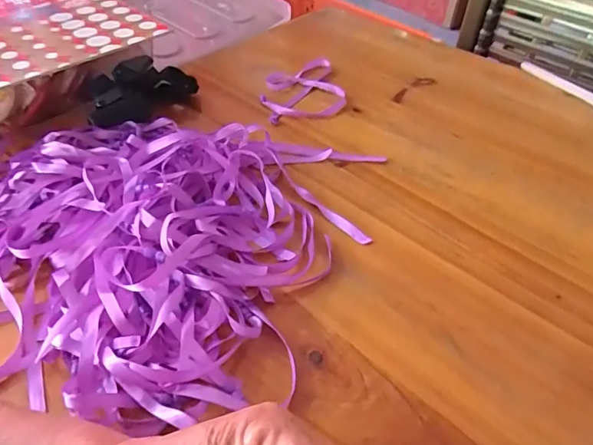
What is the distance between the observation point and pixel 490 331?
375mm

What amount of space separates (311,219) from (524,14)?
1.128 metres

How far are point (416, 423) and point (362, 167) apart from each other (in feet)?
0.928

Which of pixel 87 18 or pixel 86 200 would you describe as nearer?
pixel 86 200

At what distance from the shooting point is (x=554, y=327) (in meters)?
0.379

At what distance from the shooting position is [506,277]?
414 millimetres

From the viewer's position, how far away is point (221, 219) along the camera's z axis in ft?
1.437

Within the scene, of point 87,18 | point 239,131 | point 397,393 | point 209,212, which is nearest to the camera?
point 397,393

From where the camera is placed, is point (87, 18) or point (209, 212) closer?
point (209, 212)

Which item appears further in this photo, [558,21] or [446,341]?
[558,21]

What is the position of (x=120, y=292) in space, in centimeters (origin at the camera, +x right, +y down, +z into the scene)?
(-14.0, 5.6, 37.2)

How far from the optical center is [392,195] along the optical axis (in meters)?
0.495

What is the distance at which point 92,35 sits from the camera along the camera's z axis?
53.5cm

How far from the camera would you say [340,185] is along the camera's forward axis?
50.5 centimetres

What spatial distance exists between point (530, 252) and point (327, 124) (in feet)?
0.926

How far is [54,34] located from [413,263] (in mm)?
480

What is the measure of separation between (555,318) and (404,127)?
0.282 metres

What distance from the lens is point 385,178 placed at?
0.514 m

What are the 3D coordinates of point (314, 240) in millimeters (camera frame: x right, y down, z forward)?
(16, 17, 431)

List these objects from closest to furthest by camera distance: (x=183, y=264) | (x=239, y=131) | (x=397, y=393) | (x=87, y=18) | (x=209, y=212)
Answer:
(x=397, y=393) → (x=183, y=264) → (x=209, y=212) → (x=239, y=131) → (x=87, y=18)

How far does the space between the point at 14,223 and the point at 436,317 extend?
0.382 meters

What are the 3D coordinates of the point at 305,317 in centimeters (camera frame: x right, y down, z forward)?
(0.8, 7.8, 38.5)

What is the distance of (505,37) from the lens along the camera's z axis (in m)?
1.281
